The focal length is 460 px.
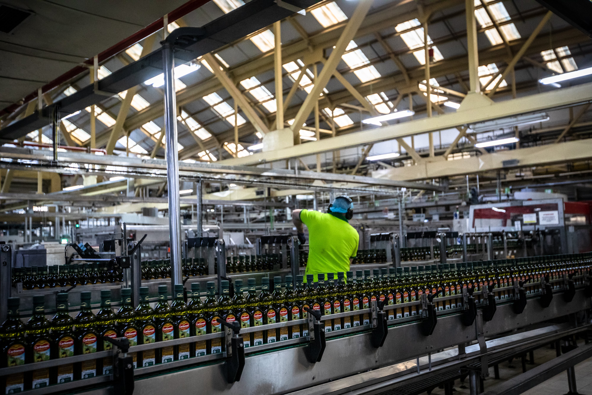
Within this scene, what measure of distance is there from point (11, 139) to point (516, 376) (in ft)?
20.5

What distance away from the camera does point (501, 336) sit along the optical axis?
213 inches

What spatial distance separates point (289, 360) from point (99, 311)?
0.97 m

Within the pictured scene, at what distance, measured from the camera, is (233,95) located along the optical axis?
1009 centimetres

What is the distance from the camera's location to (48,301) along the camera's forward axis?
225 cm

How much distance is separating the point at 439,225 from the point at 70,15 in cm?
1195

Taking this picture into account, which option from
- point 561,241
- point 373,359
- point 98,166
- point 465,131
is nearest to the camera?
point 373,359

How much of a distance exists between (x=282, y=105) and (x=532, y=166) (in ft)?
19.2

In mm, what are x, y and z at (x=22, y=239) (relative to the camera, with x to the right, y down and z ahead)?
(-7419, 1145, 12516)

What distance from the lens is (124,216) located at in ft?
31.2

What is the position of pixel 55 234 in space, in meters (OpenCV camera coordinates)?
(-7.12, 1.10, 13.64)

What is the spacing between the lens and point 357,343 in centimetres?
271

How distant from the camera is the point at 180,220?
12.4ft

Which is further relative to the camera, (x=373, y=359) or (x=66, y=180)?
(x=66, y=180)

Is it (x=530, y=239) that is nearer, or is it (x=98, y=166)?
(x=98, y=166)

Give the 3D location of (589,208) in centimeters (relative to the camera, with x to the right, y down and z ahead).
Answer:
(602, 22, 947)

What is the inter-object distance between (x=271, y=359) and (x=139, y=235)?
557 cm

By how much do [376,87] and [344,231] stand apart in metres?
11.4

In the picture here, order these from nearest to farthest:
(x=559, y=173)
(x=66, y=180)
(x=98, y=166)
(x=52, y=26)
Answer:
(x=52, y=26), (x=98, y=166), (x=559, y=173), (x=66, y=180)

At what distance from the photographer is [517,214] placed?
30.2 feet

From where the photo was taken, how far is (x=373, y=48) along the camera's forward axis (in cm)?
1327

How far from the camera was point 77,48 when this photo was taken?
3.80 m

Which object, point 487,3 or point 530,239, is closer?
point 530,239
